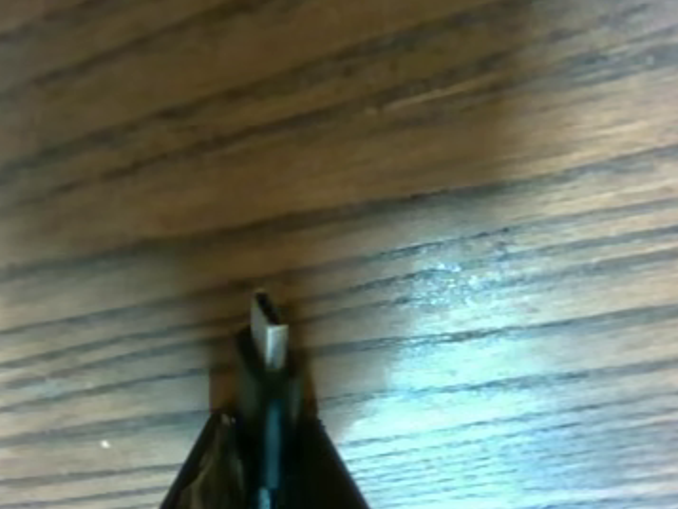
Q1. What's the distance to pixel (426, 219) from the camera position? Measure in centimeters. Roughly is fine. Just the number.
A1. 8

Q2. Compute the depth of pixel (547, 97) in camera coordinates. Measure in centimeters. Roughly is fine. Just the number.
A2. 7

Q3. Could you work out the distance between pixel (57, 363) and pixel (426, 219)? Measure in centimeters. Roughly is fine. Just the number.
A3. 6

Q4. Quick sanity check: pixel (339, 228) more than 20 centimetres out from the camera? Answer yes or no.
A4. No.

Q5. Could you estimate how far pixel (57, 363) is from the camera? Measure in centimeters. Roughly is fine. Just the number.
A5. 9

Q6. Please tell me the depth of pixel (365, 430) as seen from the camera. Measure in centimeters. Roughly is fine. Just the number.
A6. 10

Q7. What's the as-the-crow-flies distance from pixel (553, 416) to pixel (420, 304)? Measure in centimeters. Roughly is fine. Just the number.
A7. 3

